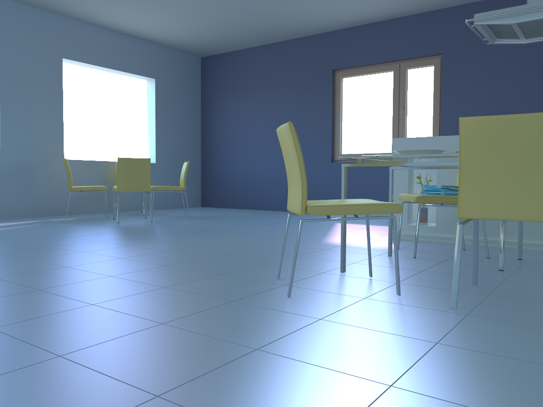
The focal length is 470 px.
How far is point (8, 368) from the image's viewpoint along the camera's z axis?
1.17m

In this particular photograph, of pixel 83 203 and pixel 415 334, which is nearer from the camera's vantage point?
pixel 415 334

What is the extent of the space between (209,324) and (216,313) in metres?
0.12

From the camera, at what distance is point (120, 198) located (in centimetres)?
666

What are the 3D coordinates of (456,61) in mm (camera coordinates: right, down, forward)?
(2157, -1651, 5472)

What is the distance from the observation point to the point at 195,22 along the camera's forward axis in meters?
6.09

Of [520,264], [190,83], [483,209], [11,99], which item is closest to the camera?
[483,209]

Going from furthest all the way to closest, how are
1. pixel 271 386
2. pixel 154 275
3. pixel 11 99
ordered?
pixel 11 99
pixel 154 275
pixel 271 386

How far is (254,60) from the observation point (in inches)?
284

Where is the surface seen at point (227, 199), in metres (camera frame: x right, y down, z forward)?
(-0.72, -0.06, 7.63)

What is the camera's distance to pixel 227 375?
1.13 metres

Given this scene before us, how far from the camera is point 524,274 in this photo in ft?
7.78

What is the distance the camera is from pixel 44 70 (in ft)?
18.8

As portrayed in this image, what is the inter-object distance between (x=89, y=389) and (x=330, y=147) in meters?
5.70

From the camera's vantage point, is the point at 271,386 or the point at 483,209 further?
the point at 483,209

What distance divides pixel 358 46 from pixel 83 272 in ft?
16.4

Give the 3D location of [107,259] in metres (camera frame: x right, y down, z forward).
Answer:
(-0.95, 0.33, 2.73)

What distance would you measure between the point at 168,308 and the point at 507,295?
53.8 inches

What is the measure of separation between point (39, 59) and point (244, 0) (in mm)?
2572

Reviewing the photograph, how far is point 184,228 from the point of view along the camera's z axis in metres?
4.53

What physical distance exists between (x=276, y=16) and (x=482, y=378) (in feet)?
18.0

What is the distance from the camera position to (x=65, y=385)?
1.07 meters

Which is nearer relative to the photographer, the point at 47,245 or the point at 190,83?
the point at 47,245
